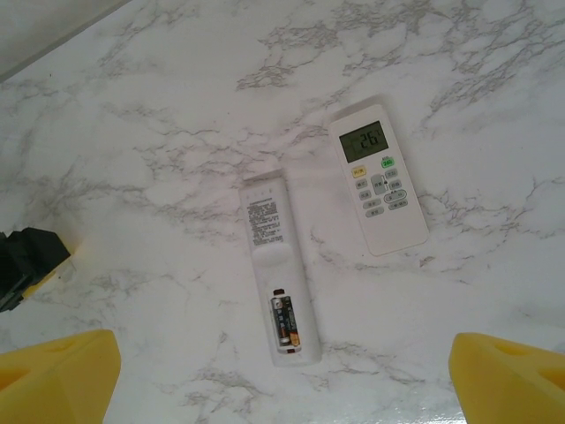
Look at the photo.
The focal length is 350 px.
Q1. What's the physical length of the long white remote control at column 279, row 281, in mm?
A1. My estimate is 191 millimeters.

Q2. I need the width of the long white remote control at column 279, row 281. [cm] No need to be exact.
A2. Roughly 5 centimeters.

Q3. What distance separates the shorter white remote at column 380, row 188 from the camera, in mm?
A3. I'd estimate 305 millimeters.

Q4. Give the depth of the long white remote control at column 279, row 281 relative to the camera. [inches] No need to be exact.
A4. About 13 inches from the camera.

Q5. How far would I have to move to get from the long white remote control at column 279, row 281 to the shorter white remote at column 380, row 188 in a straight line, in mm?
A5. Somewhere around 127 millimeters.

